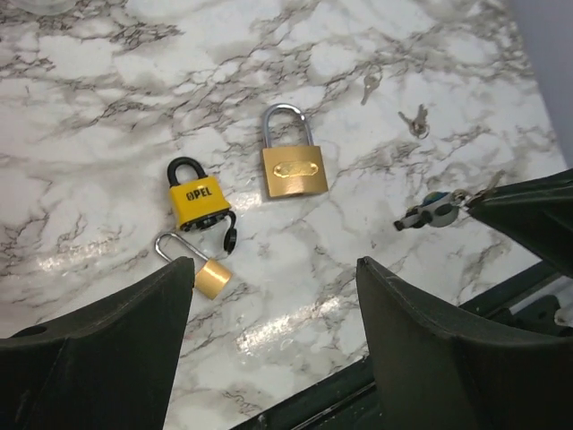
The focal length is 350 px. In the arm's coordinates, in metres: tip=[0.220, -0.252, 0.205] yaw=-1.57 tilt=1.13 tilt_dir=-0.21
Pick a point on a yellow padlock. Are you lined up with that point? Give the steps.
Yellow padlock: pixel (197, 201)
Going straight down, the gripper lands at: (197, 280)
Error right in the image: about -0.009 m
Error up in the image: about 0.066 m
Image right, in the arm's axes = (cos(yaw), sin(yaw)) = (cos(-1.57), sin(-1.57)) = (0.001, -1.000)
Image up, in the arm's axes = (-sin(yaw), cos(yaw)) = (1.000, 0.001)
Move = error right * image right + error up * image up = -0.009 * (0.001, -1.000) + 0.066 * (1.000, 0.001) = (0.066, 0.009) m
New position = tip + move = (0.220, -0.252) + (0.066, 0.009) = (0.286, -0.243) m
Length of the move = sqrt(0.066^2 + 0.009^2) = 0.067 m
Lined up (within 0.02 m)? 0.067 >= 0.02, so no
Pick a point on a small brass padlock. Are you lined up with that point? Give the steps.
Small brass padlock: pixel (202, 270)
Going straight down, the gripper lands at: (197, 280)
Error right in the image: about 0.001 m
Error up in the image: about 0.009 m
Image right, in the arm's axes = (cos(yaw), sin(yaw)) = (cos(-1.57), sin(-1.57)) = (0.001, -1.000)
Image up, in the arm's axes = (-sin(yaw), cos(yaw)) = (1.000, 0.001)
Move = error right * image right + error up * image up = 0.001 * (0.001, -1.000) + 0.009 * (1.000, 0.001) = (0.009, -0.001) m
New position = tip + move = (0.220, -0.252) + (0.009, -0.001) = (0.229, -0.253) m
Length of the move = sqrt(0.009^2 + (-0.001)^2) = 0.009 m
Lined up (within 0.02 m)? 0.009 < 0.02, so yes
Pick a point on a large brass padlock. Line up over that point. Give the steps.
Large brass padlock: pixel (294, 172)
Going straight down, the gripper lands at: (197, 280)
Error right in the image: about 0.086 m
Error up in the image: about 0.109 m
Image right, in the arm's axes = (cos(yaw), sin(yaw)) = (cos(-1.57), sin(-1.57)) = (0.001, -1.000)
Image up, in the arm's axes = (-sin(yaw), cos(yaw)) = (1.000, 0.001)
Move = error right * image right + error up * image up = 0.086 * (0.001, -1.000) + 0.109 * (1.000, 0.001) = (0.109, -0.086) m
New position = tip + move = (0.220, -0.252) + (0.109, -0.086) = (0.329, -0.338) m
Length of the move = sqrt(0.109^2 + (-0.086)^2) = 0.139 m
Lined up already (within 0.02 m)? 0.139 >= 0.02, so no
